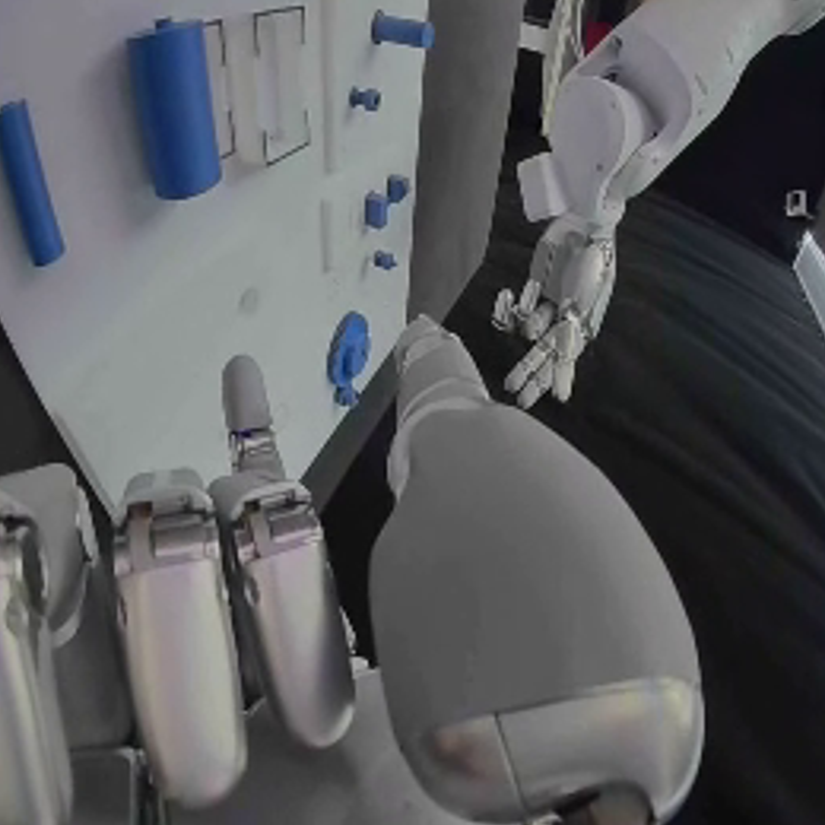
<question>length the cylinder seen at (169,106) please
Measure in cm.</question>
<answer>I'd guess 6.2 cm.</answer>
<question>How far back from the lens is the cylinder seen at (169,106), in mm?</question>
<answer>Around 142 mm.</answer>
